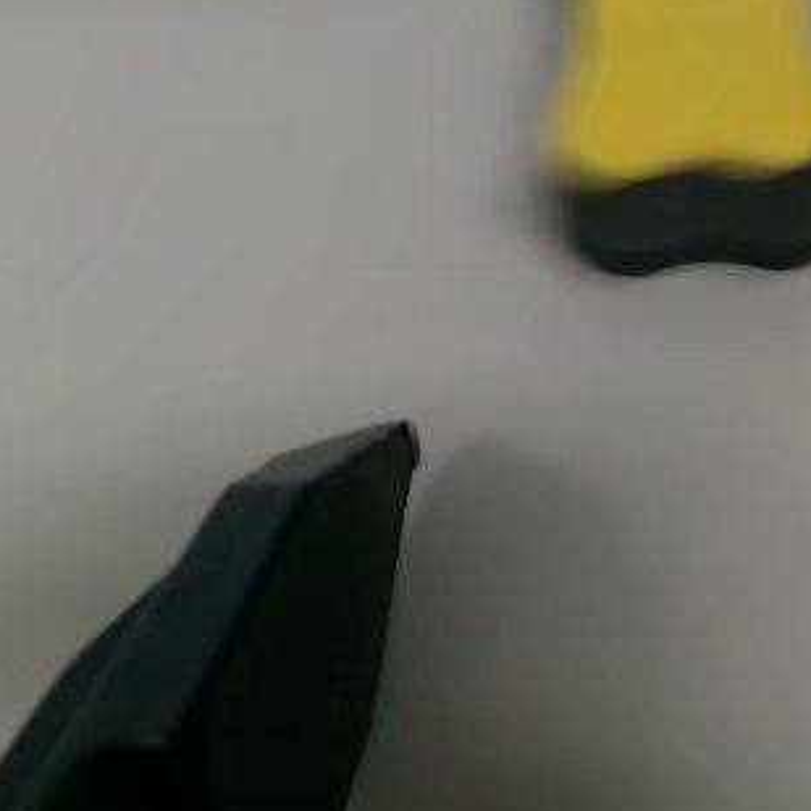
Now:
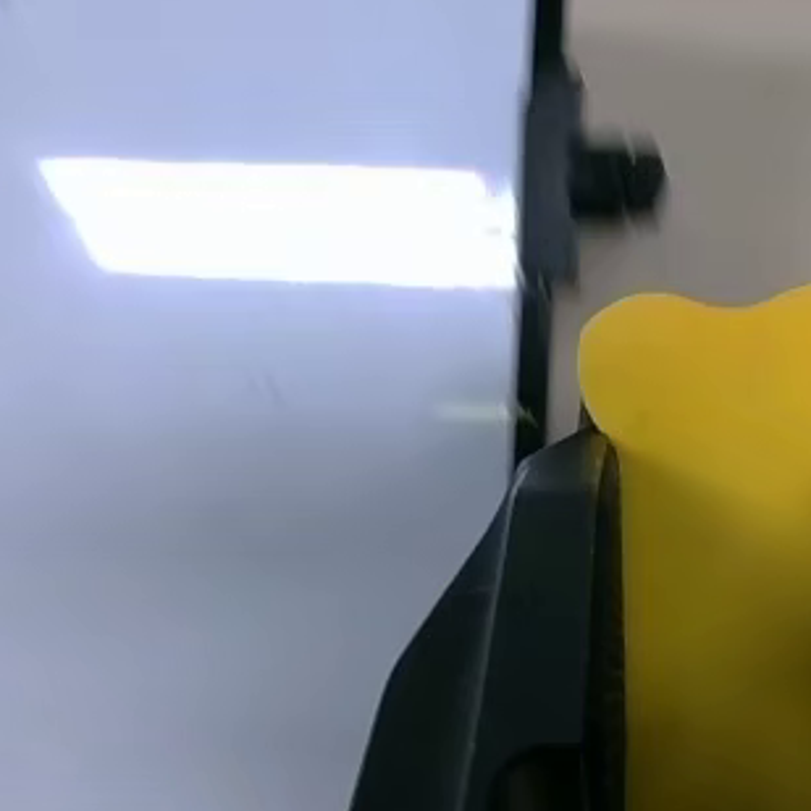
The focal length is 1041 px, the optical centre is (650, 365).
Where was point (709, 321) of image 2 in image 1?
moved
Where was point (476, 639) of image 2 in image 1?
on the gripper
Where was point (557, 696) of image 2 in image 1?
on the gripper
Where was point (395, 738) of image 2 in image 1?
on the gripper
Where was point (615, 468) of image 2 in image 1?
on the gripper
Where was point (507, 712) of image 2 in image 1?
on the gripper
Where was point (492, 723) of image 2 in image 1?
on the gripper
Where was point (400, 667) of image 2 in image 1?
on the gripper
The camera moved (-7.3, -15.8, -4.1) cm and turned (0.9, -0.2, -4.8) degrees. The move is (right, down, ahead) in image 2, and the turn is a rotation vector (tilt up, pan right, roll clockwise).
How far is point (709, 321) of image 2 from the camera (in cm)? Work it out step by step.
Same point in image 1: it moved, so can't triangulate
Depth by eye ≈ 9.9 cm
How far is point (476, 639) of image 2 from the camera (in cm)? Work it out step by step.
Same point in image 1: it moves with the camera, so can't triangulate
Depth by eye ≈ 6.8 cm
